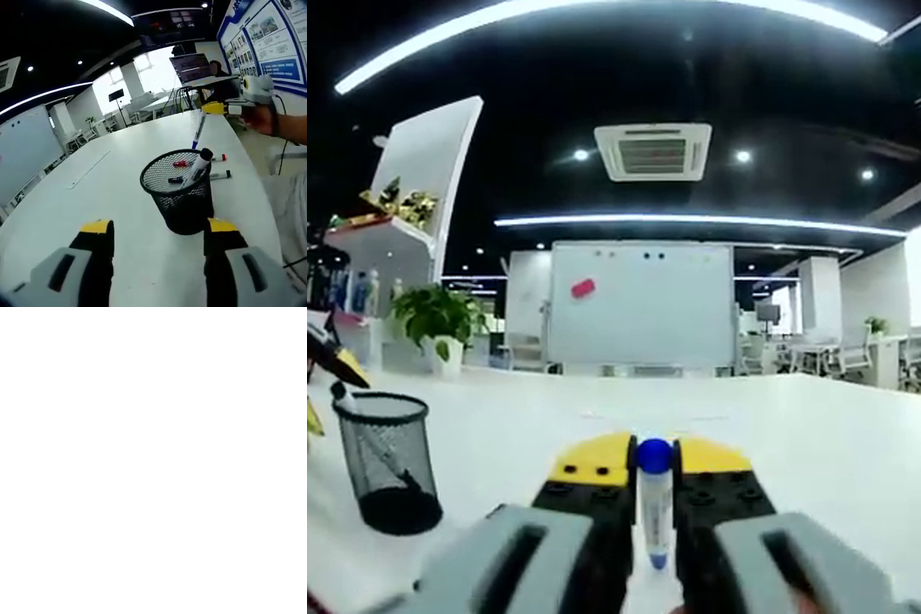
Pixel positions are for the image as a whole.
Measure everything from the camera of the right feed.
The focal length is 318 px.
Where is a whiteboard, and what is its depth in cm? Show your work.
Position in the image: (642, 301)
Edges: (548, 305), (735, 305)
Apparent size = 735 - 548 = 187 px
True size ≈ 89.5 cm
Depth = focal length * true size / apparent size = 318 * 89.5 / 187 = 152.2 cm
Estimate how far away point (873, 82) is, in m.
1.946
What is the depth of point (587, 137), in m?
2.973
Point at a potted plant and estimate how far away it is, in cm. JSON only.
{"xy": [441, 317], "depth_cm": 81.7}
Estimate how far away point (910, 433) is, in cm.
31.1
